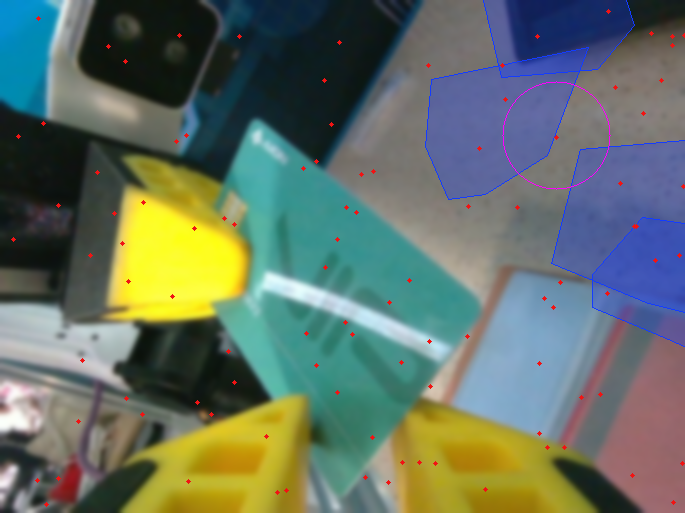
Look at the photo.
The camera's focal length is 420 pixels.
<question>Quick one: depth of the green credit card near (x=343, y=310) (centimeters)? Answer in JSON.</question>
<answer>{"value_cm": 9.1}</answer>
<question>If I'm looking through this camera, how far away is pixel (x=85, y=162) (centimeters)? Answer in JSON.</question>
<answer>{"value_cm": 14.7}</answer>
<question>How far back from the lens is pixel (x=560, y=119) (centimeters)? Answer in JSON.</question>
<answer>{"value_cm": 29.7}</answer>
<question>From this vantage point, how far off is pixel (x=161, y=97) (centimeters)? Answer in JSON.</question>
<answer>{"value_cm": 16.2}</answer>
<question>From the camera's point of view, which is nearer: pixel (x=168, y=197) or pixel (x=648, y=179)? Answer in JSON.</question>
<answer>{"value": "pixel (x=168, y=197)"}</answer>
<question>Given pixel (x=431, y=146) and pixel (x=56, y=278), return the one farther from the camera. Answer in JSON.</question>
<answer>{"value": "pixel (x=431, y=146)"}</answer>
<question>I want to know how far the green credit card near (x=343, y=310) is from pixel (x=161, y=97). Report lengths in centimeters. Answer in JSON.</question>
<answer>{"value_cm": 12.5}</answer>
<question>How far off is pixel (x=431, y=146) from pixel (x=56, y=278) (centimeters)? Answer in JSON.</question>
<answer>{"value_cm": 36.3}</answer>
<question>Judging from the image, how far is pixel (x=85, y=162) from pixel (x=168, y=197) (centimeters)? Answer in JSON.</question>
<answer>{"value_cm": 5.0}</answer>
